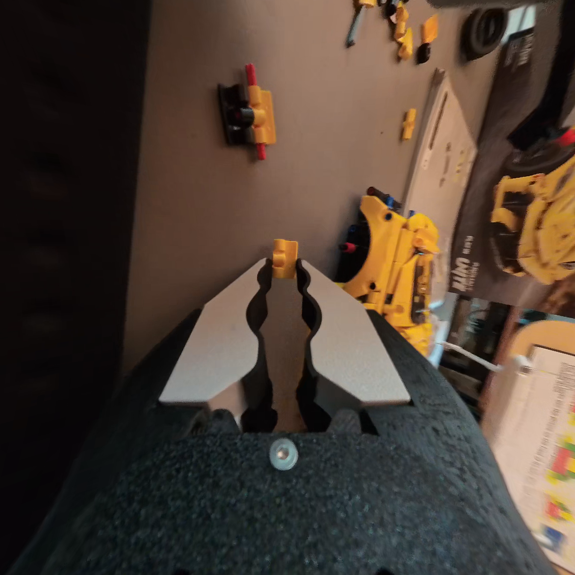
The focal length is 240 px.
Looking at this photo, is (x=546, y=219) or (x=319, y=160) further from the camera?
(x=546, y=219)

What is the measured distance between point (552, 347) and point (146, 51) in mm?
508

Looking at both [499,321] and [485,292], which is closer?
[485,292]

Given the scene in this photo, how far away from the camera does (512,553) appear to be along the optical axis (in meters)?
0.040

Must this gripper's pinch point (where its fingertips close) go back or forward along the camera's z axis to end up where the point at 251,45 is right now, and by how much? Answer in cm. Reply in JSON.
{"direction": "back", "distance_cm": 3.4}

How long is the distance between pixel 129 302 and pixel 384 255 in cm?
15.3

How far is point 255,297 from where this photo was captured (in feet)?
0.332

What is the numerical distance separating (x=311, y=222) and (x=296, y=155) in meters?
0.045

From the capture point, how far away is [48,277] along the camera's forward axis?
7.5 centimetres

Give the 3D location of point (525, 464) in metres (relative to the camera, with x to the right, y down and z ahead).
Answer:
(0.334, 0.248, 0.338)

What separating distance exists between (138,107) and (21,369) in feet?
0.315

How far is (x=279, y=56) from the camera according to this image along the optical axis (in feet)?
0.426

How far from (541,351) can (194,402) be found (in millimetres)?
463

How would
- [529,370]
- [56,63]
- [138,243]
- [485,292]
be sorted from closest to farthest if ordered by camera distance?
1. [56,63]
2. [138,243]
3. [529,370]
4. [485,292]

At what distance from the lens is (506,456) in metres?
0.345

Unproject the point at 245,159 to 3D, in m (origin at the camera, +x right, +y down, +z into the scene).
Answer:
(-0.023, -0.070, 0.131)

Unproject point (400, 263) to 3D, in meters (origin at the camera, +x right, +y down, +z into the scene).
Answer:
(0.084, -0.018, 0.178)

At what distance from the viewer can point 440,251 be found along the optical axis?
14.24 inches

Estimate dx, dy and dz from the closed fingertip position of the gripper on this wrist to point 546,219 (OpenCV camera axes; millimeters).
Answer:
(369, -81, 190)

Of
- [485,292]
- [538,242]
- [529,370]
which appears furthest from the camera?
[485,292]

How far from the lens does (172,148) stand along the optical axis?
0.107 meters

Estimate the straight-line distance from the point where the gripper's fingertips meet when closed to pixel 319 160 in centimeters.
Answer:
7.8

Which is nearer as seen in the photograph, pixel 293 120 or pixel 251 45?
pixel 251 45

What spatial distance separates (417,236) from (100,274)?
0.633 ft

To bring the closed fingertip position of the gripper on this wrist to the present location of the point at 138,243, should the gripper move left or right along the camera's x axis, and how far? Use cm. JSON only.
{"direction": "left", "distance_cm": 6.5}

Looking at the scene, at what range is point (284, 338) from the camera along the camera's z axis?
188 mm

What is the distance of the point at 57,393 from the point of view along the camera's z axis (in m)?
0.084
